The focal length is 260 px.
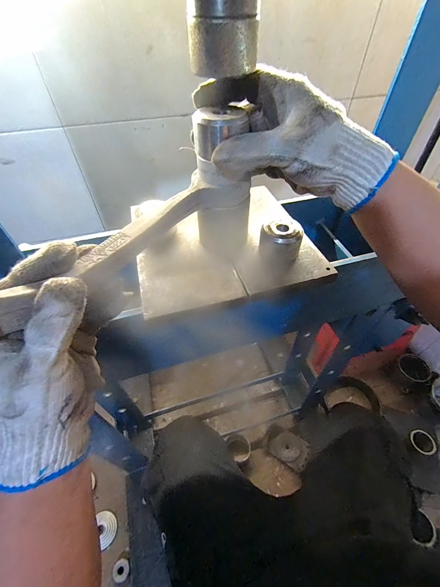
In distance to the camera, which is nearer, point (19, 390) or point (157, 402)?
point (19, 390)

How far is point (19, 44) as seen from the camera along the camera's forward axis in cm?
44.6

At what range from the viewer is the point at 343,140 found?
203 millimetres

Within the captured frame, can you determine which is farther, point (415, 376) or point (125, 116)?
point (415, 376)

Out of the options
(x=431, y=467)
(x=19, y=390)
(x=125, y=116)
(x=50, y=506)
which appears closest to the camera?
(x=19, y=390)

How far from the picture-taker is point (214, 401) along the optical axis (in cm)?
91.4

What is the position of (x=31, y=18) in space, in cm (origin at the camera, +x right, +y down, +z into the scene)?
(-30.6, -44.7, 42.7)

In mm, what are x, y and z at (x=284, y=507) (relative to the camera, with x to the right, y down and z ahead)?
(131, 436, 535)

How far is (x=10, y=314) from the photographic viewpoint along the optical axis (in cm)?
16.4

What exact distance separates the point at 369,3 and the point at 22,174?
0.793 meters

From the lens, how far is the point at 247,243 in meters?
0.305

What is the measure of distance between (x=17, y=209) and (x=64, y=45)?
1.097ft

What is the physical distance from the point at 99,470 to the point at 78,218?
2.336 feet

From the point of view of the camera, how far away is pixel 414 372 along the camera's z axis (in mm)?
858

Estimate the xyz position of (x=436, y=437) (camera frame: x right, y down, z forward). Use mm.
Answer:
(671, 448, 815)

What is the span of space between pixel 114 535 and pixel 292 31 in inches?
49.20

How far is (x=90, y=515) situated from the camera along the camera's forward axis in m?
0.221

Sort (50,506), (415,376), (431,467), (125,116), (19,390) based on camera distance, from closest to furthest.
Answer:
(19,390), (50,506), (125,116), (431,467), (415,376)

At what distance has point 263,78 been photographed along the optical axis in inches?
8.37

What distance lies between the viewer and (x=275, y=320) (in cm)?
90.4

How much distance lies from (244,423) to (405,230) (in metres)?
0.829

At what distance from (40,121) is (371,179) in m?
0.626

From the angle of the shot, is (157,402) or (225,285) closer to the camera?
(225,285)
